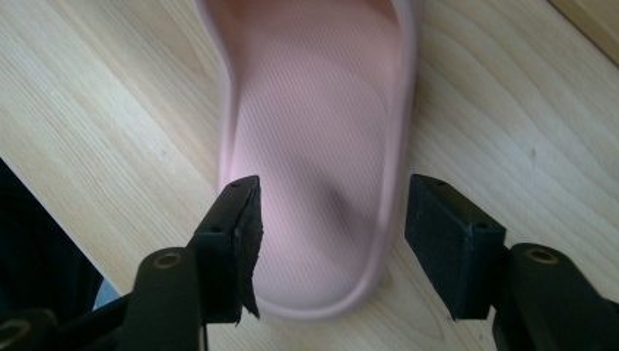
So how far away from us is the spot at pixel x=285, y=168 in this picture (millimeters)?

That's 143 mm.

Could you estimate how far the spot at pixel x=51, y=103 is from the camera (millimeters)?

Approximately 183 mm.

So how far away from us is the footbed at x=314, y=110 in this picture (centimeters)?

The camera is 14.4 cm from the footbed at x=314, y=110.

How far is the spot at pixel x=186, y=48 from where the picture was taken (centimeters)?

About 17.9 cm from the camera.

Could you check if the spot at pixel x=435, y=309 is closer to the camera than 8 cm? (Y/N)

N

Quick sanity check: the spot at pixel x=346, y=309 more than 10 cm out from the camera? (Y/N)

Y

